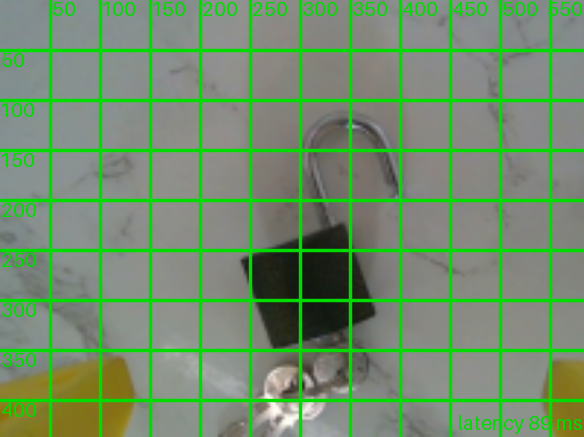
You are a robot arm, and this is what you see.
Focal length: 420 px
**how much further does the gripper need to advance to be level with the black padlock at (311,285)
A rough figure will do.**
Roughly 3 cm

